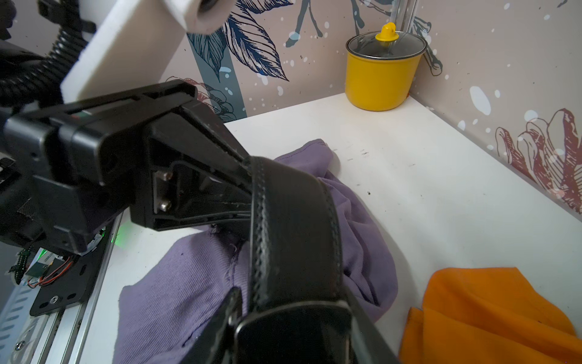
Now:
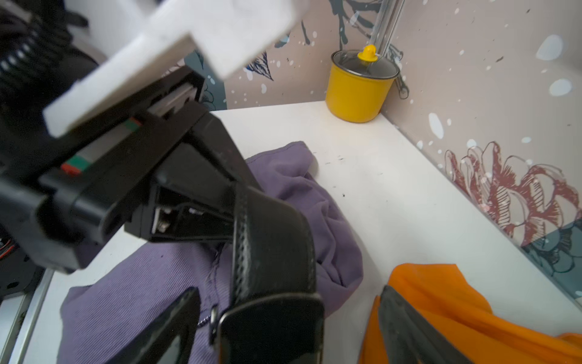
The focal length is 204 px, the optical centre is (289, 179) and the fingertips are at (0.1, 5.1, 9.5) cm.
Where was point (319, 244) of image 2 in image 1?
[345, 252]
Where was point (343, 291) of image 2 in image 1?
[376, 311]
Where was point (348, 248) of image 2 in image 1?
[378, 255]
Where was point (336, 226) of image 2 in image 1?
[362, 230]
